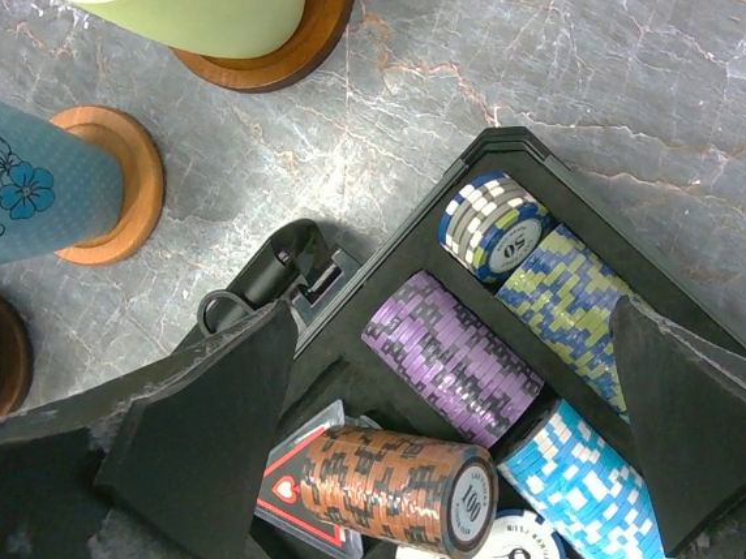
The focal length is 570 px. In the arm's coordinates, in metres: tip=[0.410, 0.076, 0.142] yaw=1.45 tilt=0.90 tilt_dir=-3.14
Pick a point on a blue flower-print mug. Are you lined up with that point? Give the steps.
Blue flower-print mug: at (12, 184)
Spot straight below the gripper: (484, 291)
Gap right in the picture ≈ -0.194 m
Gap up in the picture ≈ 0.044 m
Picture right, in the arm's axes = (cos(yaw), sin(yaw)) = (cos(1.45), sin(1.45)) = (0.121, 0.993)
Picture up, in the arm's axes = (-sin(yaw), cos(yaw)) = (-0.993, 0.121)
Move = gap right · picture right + gap up · picture up = -0.194 · (0.121, 0.993) + 0.044 · (-0.993, 0.121) = (-0.067, -0.187) m
Target = tip + move = (0.410, 0.076) + (-0.067, -0.187) = (0.343, -0.111) m
Length of the move = √((-0.067)² + (-0.187)²) = 0.199 m
Lined up (within 0.02 m)? 0.199 ≥ 0.02, so no
